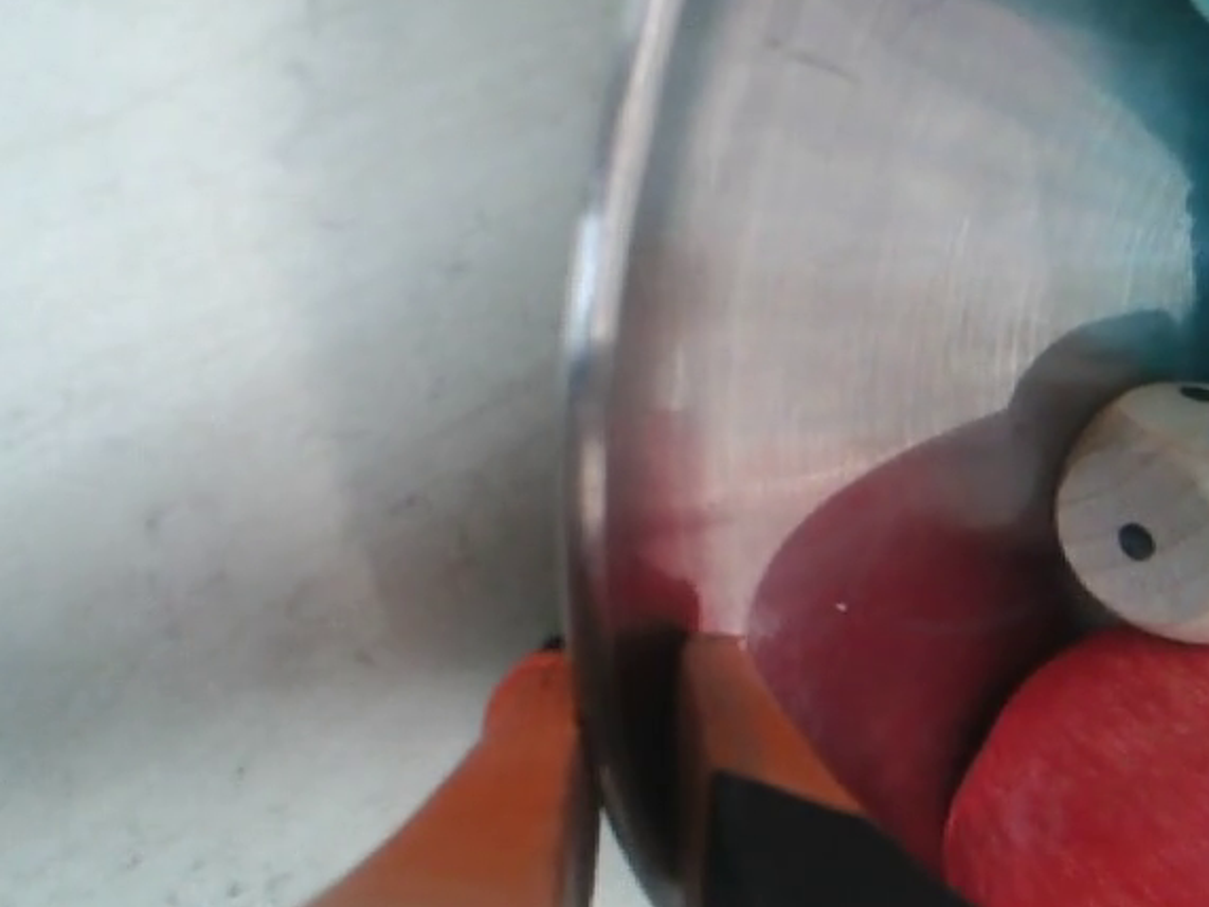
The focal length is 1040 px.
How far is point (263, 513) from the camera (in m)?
0.105
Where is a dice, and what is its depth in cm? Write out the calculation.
Location: (1191, 511)
Edges: (1183, 382), (1183, 641)
Span in the image = 641 − 382 = 259 px
Actual span ≈ 3.8 cm
Distance = focal length × actual span / span in the image = 1040 × 3.8 / 259 = 15.3 cm
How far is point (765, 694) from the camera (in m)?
0.100
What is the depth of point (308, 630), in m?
0.111
